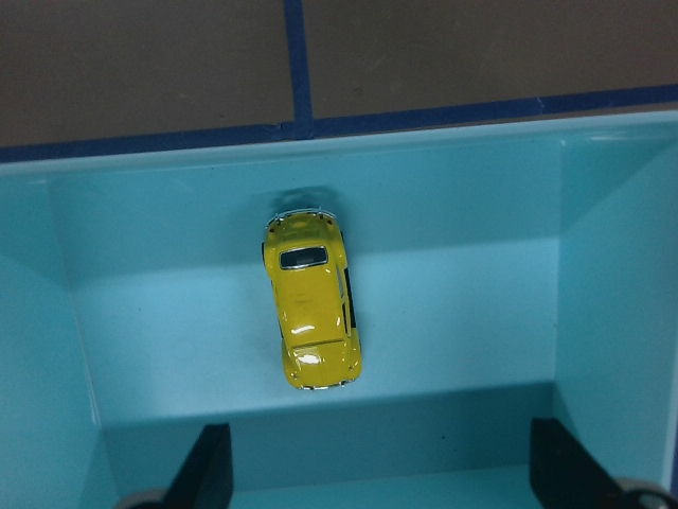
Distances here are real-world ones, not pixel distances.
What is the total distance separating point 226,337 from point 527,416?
20.1 cm

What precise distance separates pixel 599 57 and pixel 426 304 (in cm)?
17.0

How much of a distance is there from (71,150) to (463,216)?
0.224 meters

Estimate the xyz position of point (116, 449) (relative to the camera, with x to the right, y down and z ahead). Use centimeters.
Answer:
(-14.9, 12.8, 31.7)

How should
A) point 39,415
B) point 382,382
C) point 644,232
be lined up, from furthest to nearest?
1. point 382,382
2. point 39,415
3. point 644,232

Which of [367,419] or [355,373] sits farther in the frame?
[367,419]

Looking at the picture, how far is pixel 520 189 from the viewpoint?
0.283m

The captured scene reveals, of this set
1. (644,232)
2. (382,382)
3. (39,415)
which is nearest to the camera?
(644,232)

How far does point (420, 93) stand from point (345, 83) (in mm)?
41

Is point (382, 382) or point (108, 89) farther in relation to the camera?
point (382, 382)

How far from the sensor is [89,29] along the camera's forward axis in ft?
0.853

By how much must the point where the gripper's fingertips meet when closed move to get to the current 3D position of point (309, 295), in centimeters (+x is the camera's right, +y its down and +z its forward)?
(-2.9, -3.7, 9.6)

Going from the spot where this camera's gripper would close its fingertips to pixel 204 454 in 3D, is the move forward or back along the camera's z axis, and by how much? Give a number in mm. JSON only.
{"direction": "back", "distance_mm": 35}

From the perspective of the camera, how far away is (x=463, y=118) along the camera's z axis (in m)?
0.274

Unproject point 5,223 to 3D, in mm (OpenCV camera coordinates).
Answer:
(-170, -14, 244)

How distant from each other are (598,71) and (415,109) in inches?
4.12

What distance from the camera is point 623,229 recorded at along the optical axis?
0.241 metres

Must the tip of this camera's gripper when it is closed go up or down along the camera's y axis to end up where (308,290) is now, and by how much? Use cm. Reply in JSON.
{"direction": "up", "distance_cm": 4.0}

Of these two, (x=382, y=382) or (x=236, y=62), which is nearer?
(x=236, y=62)

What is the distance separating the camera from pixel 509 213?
0.939 feet

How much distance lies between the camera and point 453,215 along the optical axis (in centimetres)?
28.5

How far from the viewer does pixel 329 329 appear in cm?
26.6

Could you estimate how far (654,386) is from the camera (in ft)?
0.752

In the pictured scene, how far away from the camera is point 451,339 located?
1.005 ft

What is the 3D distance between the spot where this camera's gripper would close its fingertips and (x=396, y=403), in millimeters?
162

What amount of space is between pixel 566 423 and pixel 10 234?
1.109 feet

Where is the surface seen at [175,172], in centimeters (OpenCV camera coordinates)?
(-9.5, -4.4, 27.4)
